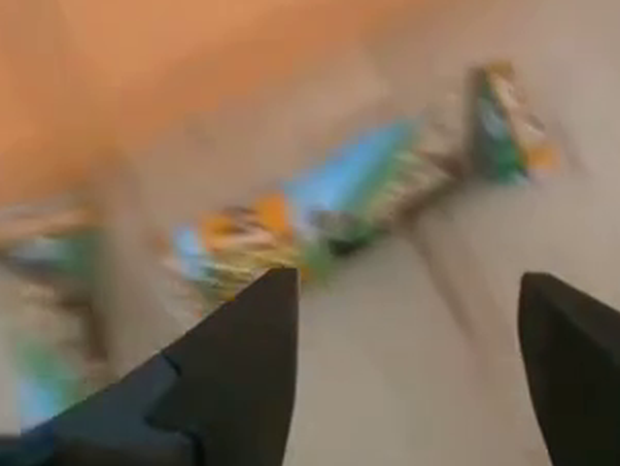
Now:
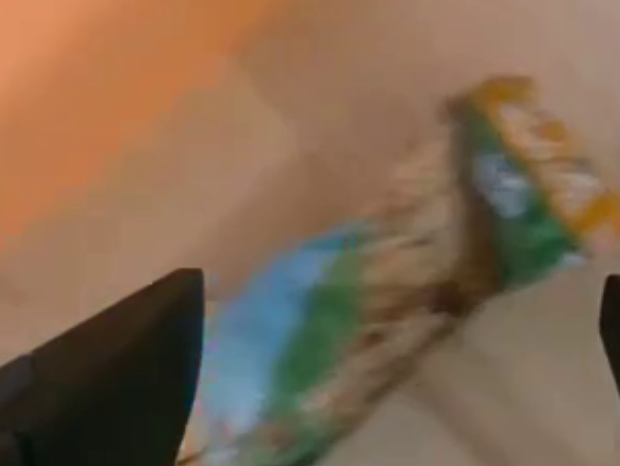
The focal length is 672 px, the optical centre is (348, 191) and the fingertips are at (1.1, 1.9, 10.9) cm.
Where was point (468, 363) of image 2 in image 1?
[447, 227]
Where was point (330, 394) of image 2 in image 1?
[380, 205]
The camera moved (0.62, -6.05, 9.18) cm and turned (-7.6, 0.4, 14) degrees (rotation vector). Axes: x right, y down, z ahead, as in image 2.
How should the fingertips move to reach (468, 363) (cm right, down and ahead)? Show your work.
In image 1: (447, 227)
Lens distortion: small
Without the rotation = (447, 227) rotated by (7.6, -0.4, -14) degrees = (438, 114)
Shift in y = 114 - 363 = -249 px
Pixels from centre = 114 - 191 = -77 px
Depth = (focal length * move down - pixels from centre * move ahead) / shift = (672 * (-6.05) - (-77) * 9.18) / (-249) = (-4065.6 - (-706.86)) / (-249) = -3358.74 / (-249) = 13.5 cm
Right of the camera = (x - centre x) * depth / focal length = (468 - 348) * 13.5 / 672 = 2.4 cm
Down from the camera = (y - centre y) * depth / focal length = (363 - 191) * 13.5 / 672 = 3.5 cm
Offset = (right, down, depth) - fingertips = (2.4, 3.5, 13.5) - (1.1, 1.9, 10.9) = (1.3, 1.6, 2.6) cm
Between the fingers? no
